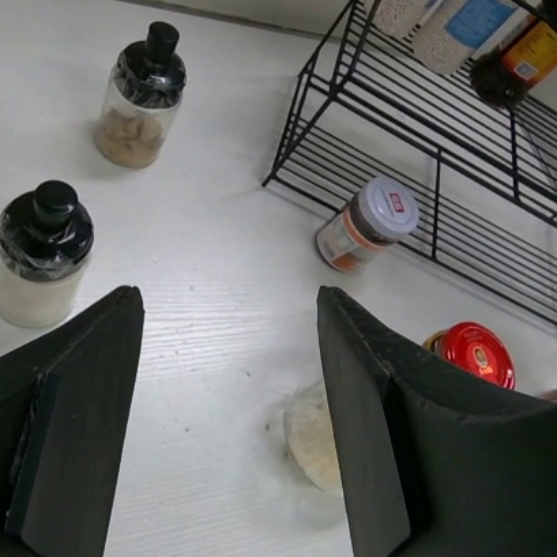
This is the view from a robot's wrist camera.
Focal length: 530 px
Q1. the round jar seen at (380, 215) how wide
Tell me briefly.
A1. Close to 5.5 centimeters.

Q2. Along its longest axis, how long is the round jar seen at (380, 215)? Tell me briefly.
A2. Around 10.6 centimeters, longest side.

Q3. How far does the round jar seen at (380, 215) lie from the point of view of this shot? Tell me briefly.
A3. 48.5 centimeters or so.

